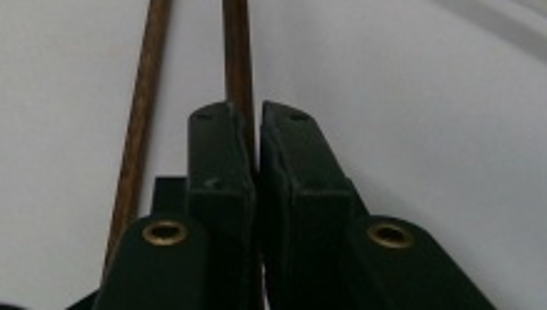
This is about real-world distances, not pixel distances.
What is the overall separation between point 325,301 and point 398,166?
3.09 inches

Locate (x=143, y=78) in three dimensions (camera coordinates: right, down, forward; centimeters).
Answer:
(-3.9, -2.3, 15.7)

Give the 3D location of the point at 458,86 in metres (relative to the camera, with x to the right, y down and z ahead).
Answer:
(0.051, -0.020, 0.160)

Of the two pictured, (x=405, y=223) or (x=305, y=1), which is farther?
(x=305, y=1)

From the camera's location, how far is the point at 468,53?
0.17 m

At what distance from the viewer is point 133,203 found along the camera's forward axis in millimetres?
143

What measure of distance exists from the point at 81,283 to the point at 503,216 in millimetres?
106

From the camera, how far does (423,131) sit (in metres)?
0.15

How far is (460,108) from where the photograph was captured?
0.16m

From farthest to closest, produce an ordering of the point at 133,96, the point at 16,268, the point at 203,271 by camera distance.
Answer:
1. the point at 133,96
2. the point at 16,268
3. the point at 203,271

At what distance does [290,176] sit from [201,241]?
1.7cm

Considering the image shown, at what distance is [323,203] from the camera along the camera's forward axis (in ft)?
0.24

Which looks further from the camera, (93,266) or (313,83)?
(313,83)

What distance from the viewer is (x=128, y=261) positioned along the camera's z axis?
0.208ft

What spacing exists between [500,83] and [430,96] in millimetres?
20

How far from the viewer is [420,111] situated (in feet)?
0.52

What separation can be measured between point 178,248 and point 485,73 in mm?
124

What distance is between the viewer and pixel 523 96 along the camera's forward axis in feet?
0.52

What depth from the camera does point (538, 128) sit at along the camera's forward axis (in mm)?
155

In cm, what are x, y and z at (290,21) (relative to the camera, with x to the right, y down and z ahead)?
(0.5, -4.2, 16.8)

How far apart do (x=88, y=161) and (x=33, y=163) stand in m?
0.02

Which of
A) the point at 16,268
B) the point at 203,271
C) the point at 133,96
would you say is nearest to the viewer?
the point at 203,271
